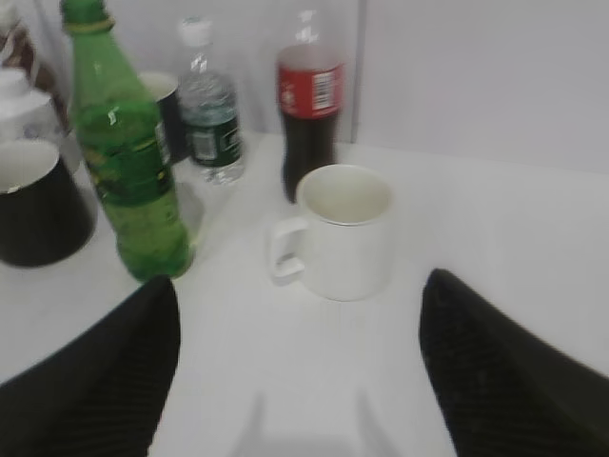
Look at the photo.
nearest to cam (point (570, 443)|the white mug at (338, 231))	Point (570, 443)
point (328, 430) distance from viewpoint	30 cm
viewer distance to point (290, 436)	30 cm
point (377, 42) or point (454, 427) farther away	Point (377, 42)
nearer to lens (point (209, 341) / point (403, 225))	Point (209, 341)
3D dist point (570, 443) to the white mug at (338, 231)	28 cm
